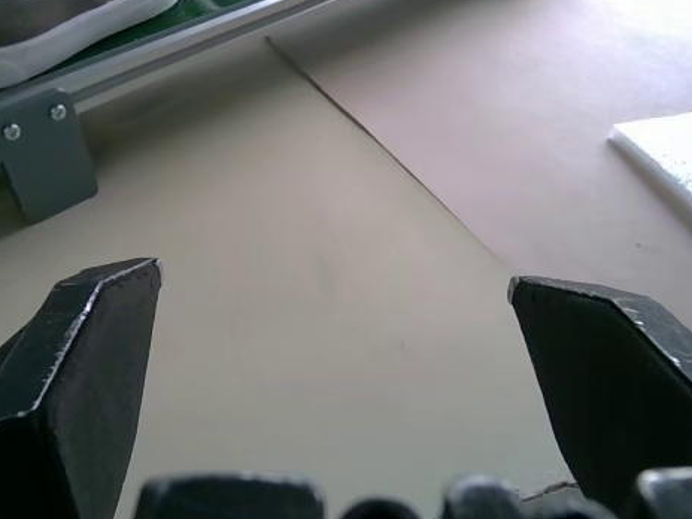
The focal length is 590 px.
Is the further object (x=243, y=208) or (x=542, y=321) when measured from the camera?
(x=243, y=208)

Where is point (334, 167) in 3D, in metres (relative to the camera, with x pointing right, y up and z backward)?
(-0.007, 0.055, -0.351)

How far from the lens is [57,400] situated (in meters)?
0.059

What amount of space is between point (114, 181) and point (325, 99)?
152 millimetres

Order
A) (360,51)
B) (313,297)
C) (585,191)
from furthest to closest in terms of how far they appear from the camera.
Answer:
(360,51) → (585,191) → (313,297)

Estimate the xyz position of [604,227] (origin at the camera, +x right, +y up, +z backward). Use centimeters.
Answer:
(14.0, 1.8, -33.2)

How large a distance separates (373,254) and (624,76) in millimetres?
265

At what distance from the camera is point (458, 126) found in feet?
1.272

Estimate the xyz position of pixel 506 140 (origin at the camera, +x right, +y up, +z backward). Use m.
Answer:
(0.100, 0.075, -0.380)

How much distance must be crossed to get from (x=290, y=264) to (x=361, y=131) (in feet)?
0.397

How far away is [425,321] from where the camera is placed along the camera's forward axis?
28.0 centimetres

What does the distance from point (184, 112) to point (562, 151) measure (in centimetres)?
23.9

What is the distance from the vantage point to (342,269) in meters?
0.298

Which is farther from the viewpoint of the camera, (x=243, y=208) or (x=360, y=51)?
(x=360, y=51)

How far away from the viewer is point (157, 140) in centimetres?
34.9

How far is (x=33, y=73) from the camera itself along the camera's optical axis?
0.256 m

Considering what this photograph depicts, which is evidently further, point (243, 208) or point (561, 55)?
point (561, 55)

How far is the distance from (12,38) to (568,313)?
10.16 inches

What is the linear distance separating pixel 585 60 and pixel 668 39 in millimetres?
85

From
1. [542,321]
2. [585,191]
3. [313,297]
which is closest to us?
[542,321]

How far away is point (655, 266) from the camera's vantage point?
314 mm

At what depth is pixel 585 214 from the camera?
1.113 feet

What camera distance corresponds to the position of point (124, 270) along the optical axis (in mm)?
87
